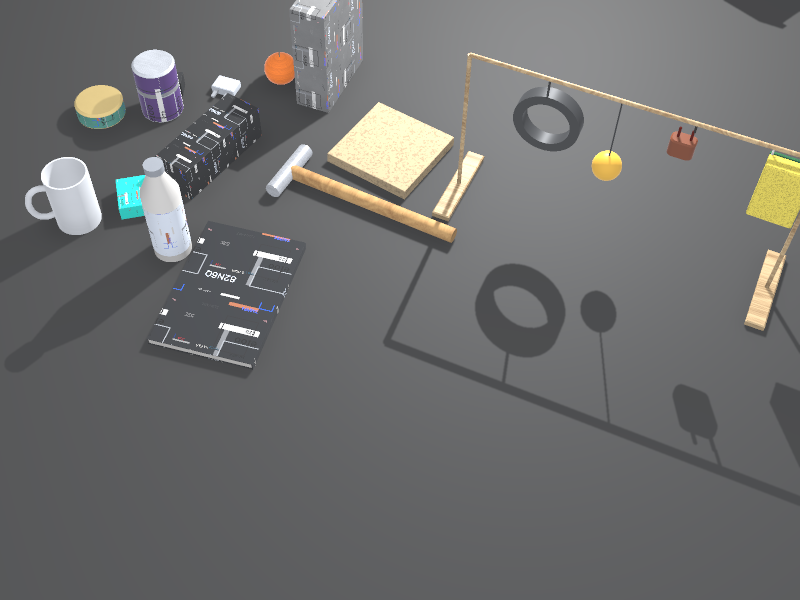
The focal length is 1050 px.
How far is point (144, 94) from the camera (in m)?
1.83
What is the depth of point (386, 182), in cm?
177.1
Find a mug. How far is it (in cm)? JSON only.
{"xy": [69, 202], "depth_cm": 165.5}
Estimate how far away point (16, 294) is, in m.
1.64
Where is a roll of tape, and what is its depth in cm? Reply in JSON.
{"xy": [556, 102], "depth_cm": 156.3}
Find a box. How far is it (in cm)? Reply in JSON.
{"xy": [211, 144], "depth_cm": 175.5}
